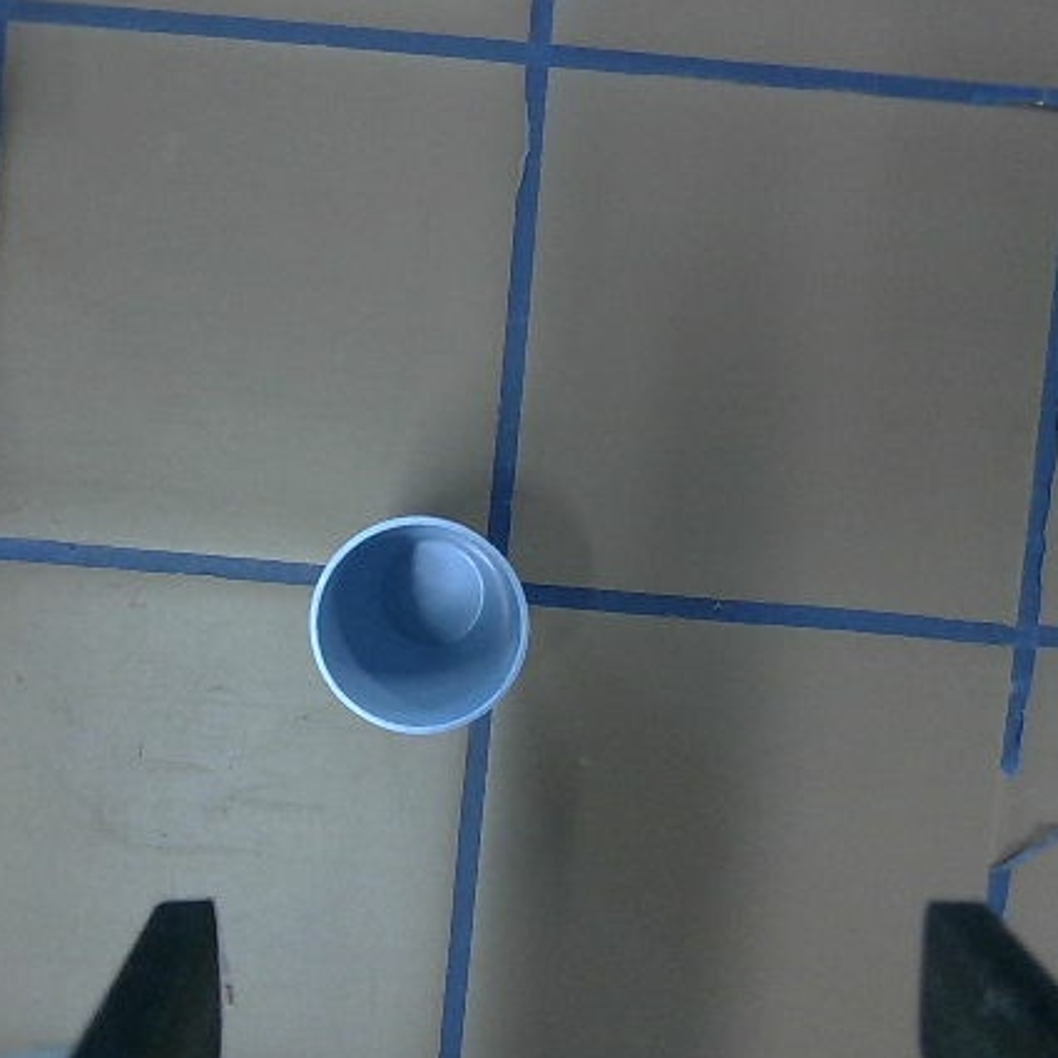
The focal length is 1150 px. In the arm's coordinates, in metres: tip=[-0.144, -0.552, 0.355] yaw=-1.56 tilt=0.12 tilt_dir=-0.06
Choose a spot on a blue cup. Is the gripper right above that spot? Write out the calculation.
Blue cup: pixel (419, 608)
Going straight down, the gripper lands at: (507, 677)
Offset right in the image ~ -0.037 m
Offset up in the image ~ 0.018 m
Image right, in the arm's axes = (cos(yaw), sin(yaw)) = (cos(-1.56), sin(-1.56)) = (0.011, -1.000)
Image up, in the arm's axes = (-sin(yaw), cos(yaw)) = (1.000, 0.011)
Move = offset right * image right + offset up * image up = -0.037 * (0.011, -1.000) + 0.018 * (1.000, 0.011) = (0.018, 0.037) m
Goal = tip + move = (-0.144, -0.552) + (0.018, 0.037) = (-0.126, -0.515) m
Distance to move = sqrt(0.018**2 + 0.037**2) = 0.041 m
Lined up (within 0.02 m)? 0.041 >= 0.02, so no
